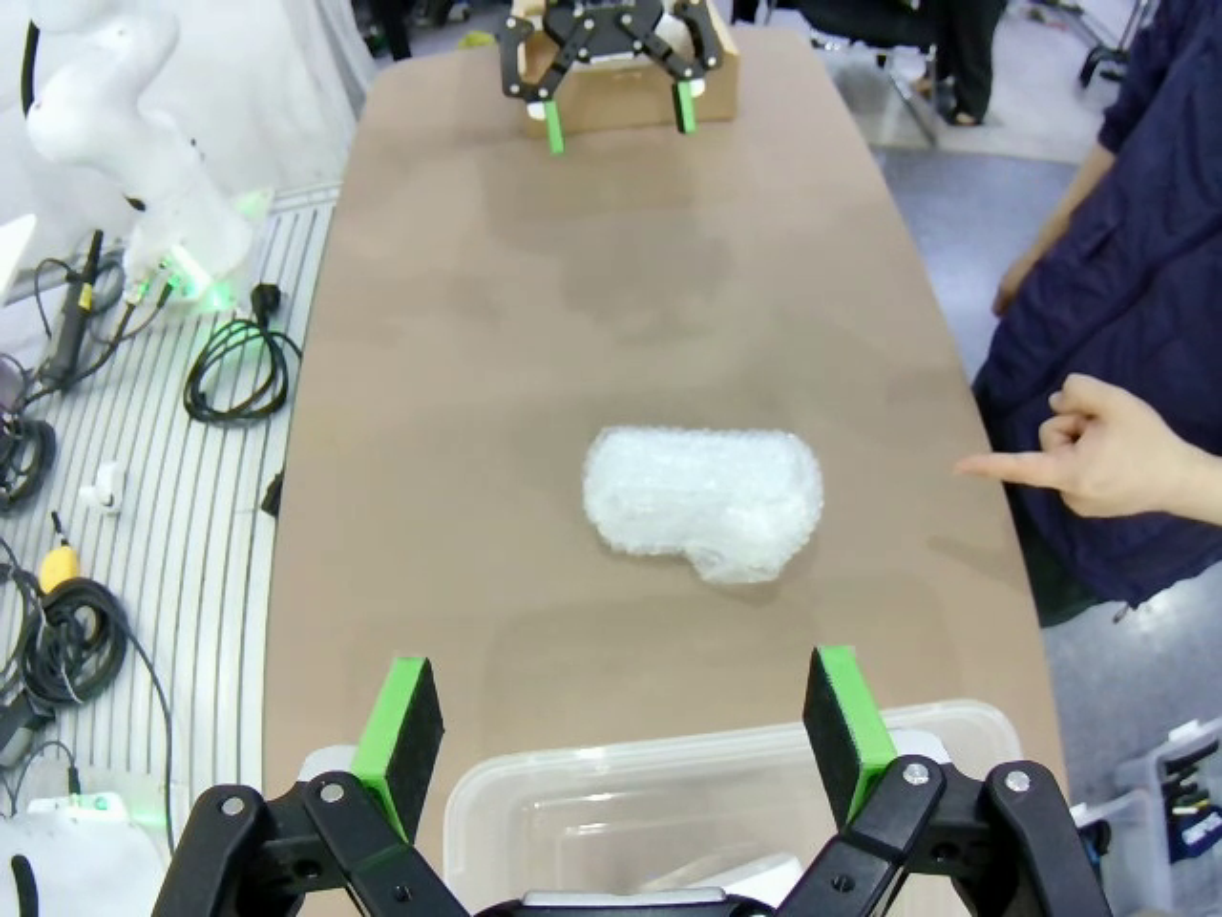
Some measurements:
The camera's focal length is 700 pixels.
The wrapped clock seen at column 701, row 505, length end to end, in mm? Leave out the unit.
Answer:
155
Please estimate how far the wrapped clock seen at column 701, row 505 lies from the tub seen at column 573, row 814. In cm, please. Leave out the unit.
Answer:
22.6
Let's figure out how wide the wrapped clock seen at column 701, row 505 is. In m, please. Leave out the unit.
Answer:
0.100
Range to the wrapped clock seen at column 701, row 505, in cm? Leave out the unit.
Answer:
43.7
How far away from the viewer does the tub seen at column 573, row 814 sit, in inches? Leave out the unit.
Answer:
17.0
